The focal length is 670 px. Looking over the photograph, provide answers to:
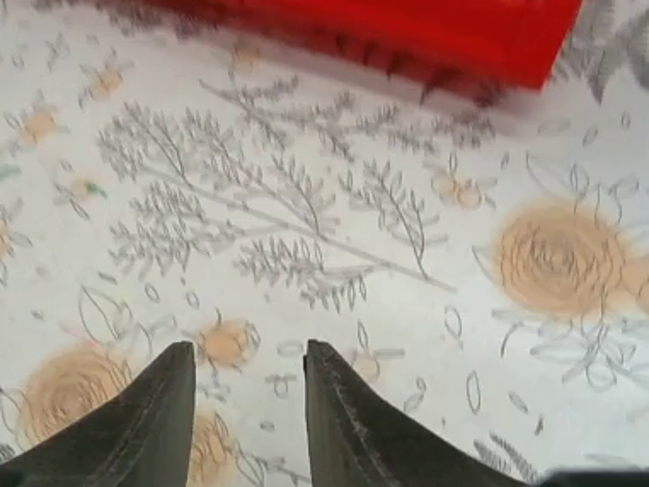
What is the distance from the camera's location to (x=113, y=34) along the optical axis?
30.1cm

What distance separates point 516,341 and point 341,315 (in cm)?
5.7

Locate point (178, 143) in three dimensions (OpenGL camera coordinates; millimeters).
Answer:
(-59, 40, -269)

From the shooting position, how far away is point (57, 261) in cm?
24.4

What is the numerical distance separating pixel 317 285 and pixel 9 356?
11.2 centimetres

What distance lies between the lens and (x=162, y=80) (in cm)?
28.5

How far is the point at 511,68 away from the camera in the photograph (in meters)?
0.241

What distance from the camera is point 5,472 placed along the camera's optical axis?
0.239 feet

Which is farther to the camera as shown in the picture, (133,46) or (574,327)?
(133,46)

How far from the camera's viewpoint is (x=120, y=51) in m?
0.295

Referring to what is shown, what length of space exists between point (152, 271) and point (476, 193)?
122 mm

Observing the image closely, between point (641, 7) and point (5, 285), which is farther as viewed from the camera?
point (641, 7)

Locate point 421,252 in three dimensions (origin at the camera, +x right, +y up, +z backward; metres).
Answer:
(0.034, -0.003, -0.241)

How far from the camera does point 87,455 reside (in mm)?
80

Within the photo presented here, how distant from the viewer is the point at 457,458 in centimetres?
8.5

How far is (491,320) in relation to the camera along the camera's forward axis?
0.227m

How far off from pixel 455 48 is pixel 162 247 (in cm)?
12.7

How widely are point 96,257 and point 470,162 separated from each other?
145mm

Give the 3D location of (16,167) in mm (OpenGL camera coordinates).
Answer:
(-127, 32, -266)

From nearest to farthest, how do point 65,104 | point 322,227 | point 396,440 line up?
1. point 396,440
2. point 322,227
3. point 65,104

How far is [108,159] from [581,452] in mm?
200

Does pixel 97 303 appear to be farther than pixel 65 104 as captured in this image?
No

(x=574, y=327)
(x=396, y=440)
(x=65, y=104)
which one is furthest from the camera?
(x=65, y=104)
